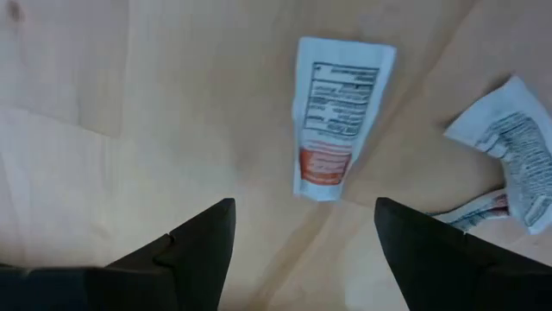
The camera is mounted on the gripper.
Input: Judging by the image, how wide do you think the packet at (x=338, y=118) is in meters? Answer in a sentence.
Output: Edge to edge, the packet at (x=338, y=118) spans 0.027 m.
